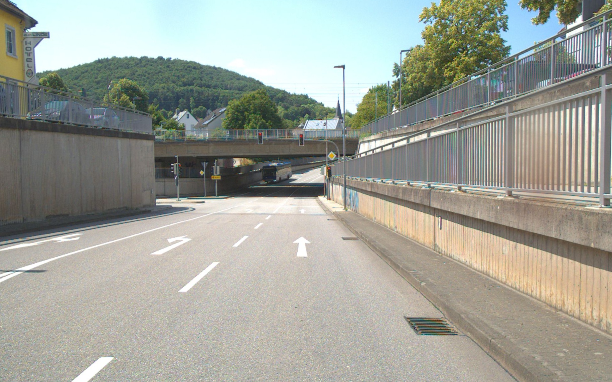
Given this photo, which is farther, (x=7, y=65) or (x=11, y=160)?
(x=7, y=65)

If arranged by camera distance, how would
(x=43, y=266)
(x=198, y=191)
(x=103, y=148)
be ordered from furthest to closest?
(x=198, y=191) > (x=103, y=148) > (x=43, y=266)

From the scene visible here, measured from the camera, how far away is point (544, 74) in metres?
14.5

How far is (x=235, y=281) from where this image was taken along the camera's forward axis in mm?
8737

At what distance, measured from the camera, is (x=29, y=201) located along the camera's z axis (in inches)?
762

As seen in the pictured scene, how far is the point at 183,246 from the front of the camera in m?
13.6

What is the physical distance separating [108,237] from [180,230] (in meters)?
3.27

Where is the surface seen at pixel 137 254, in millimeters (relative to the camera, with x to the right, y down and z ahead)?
(-3720, 1335, 11966)

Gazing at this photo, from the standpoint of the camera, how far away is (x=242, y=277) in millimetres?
9089

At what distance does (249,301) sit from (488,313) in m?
3.00

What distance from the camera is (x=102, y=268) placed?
389 inches

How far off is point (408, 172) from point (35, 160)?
13.6m

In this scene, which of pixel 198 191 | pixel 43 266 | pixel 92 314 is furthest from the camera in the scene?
pixel 198 191

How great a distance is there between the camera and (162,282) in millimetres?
8450

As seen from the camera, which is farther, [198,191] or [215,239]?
[198,191]

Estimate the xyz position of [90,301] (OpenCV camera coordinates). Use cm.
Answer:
(-284, 138, 712)

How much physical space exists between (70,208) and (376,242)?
14862mm

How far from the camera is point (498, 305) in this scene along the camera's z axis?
20.7 ft

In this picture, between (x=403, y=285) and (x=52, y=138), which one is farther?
(x=52, y=138)

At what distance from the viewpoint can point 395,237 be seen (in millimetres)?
14836

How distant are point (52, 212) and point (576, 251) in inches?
786

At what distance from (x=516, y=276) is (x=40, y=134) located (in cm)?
1845

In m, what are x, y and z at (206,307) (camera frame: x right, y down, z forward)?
(-1.25, 1.41, 6.82)
